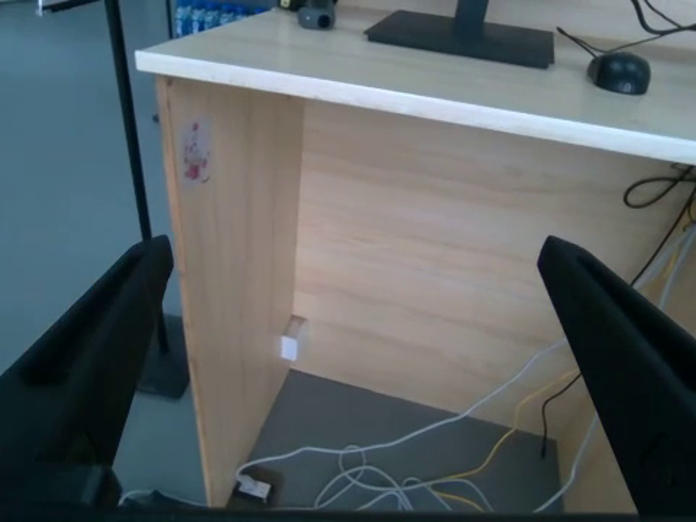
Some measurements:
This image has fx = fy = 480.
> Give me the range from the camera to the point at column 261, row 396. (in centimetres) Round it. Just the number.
114
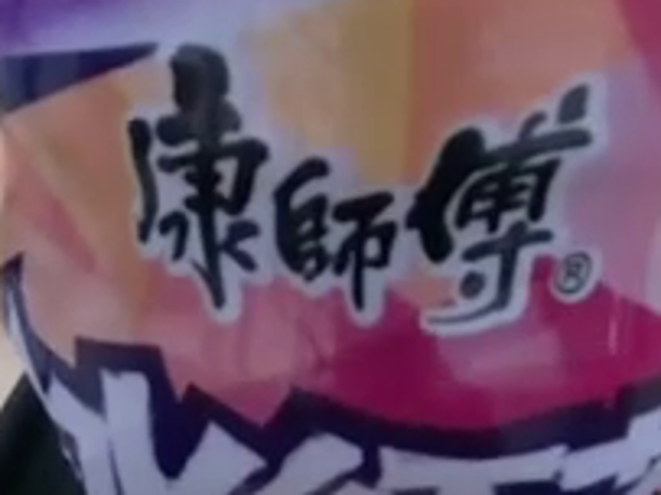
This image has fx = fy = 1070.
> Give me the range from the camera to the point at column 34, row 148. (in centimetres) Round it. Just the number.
7
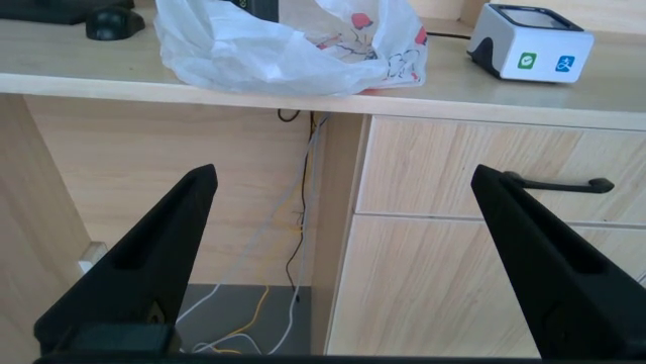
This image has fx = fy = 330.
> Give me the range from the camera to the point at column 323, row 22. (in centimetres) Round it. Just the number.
46
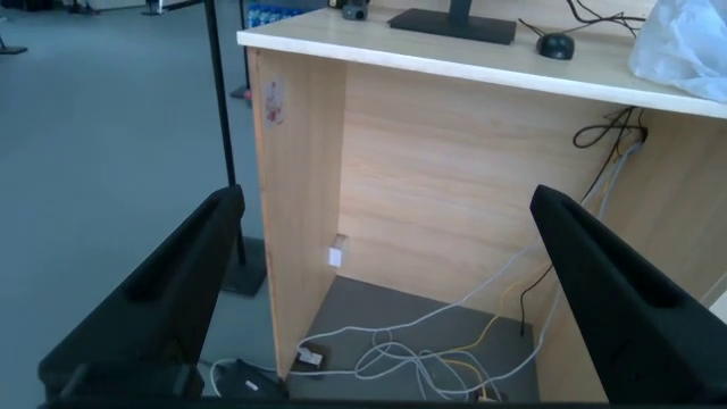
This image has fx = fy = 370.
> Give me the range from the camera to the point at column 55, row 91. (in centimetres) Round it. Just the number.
273
